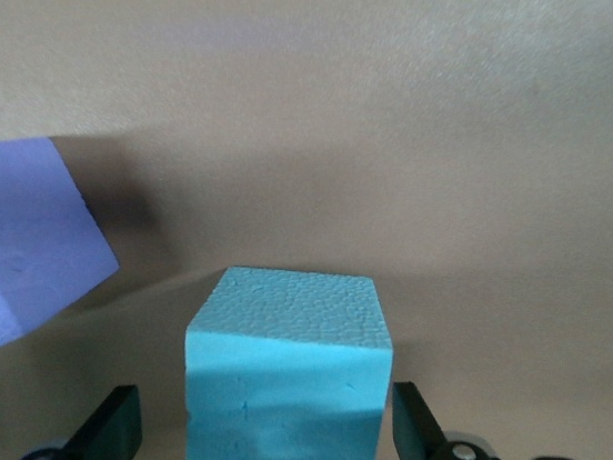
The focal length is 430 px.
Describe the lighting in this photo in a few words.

Dim, with soft shadows.

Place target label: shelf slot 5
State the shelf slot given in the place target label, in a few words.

Shelf slot 5

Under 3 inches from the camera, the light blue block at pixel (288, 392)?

No.

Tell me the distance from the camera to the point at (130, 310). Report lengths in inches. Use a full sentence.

From the viewpoint of this photo, the point at (130, 310) is 7.1 inches away.

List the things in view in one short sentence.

A light blue block, a purple block and two dark gripper fingers are in view over a plain brownish surface.

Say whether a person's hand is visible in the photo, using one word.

No

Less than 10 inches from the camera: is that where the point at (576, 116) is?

Yes.

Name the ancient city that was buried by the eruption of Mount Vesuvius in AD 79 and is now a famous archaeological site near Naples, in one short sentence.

The city was Pompeii.

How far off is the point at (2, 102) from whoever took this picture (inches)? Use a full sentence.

The camera depth at the point at (2, 102) is 6.4 inches.

